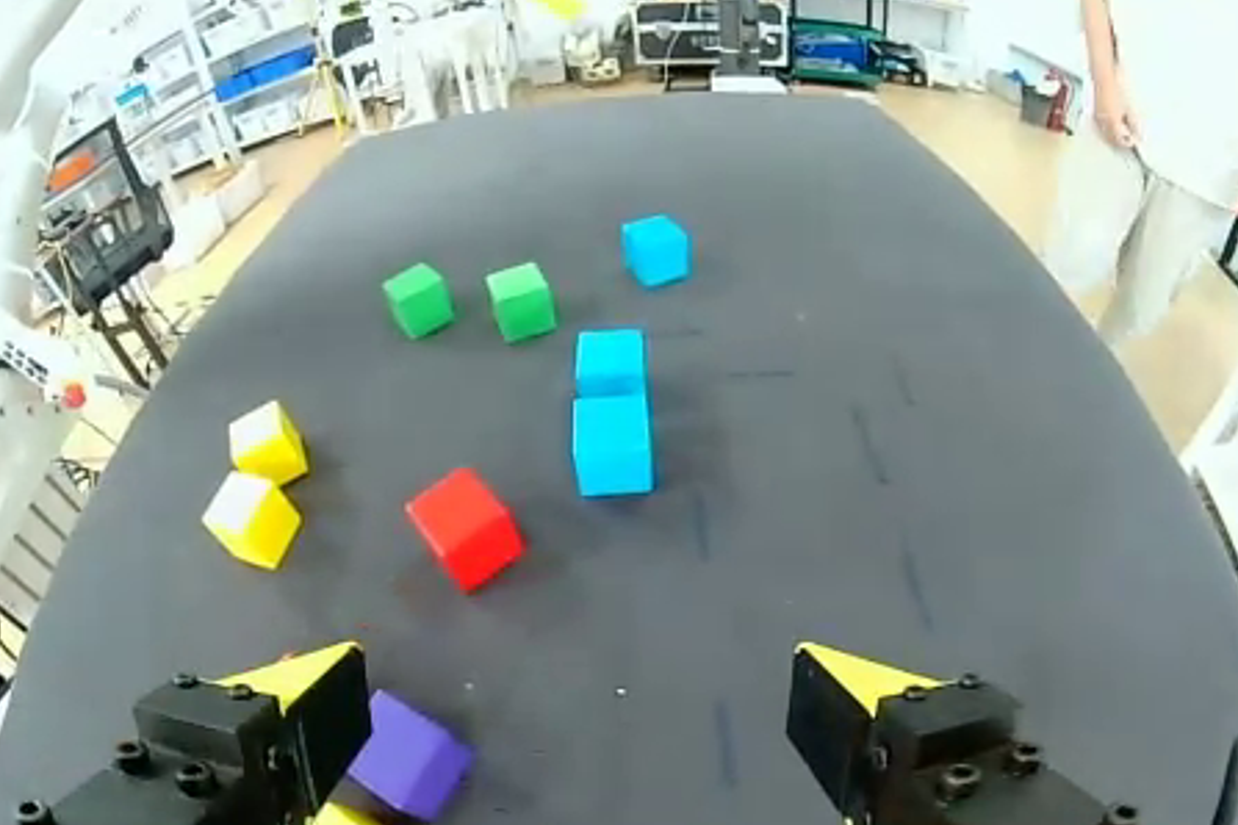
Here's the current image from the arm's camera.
the blue cube at (x=616, y=460) broader than 2 inches no
How far away from the viewer does the purple cube at (x=411, y=765) sit? Report lengths in inches. 5.9
